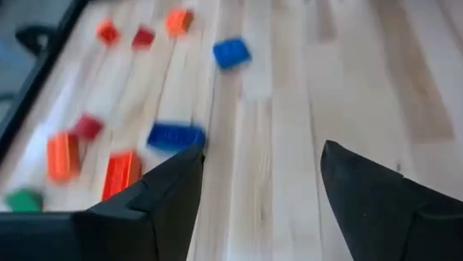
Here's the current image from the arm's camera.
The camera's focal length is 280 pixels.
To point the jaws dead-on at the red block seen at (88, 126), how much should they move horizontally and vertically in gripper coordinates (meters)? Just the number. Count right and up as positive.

(-0.211, -0.096)

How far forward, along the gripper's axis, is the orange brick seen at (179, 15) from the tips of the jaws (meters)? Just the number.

0.381

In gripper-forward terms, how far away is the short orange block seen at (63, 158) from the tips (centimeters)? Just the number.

21.3

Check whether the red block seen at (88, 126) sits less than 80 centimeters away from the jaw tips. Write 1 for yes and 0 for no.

1

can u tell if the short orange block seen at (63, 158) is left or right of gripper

left

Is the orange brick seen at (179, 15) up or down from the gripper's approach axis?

up

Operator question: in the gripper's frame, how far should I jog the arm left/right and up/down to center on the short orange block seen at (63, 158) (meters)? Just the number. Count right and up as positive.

(-0.230, -0.126)

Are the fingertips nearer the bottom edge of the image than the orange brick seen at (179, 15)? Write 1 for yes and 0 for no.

1

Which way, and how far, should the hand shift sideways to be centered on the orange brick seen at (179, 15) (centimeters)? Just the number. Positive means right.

-10.2

